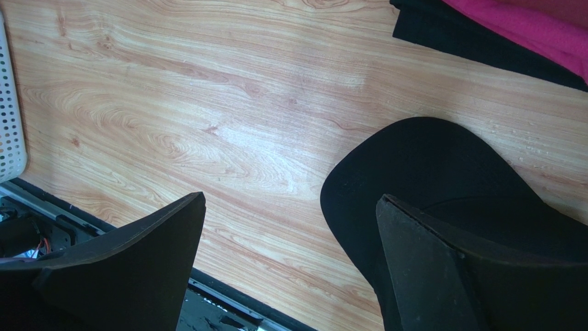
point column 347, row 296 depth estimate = 34 cm
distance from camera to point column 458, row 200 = 24 cm
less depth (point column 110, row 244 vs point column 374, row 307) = point column 110, row 244
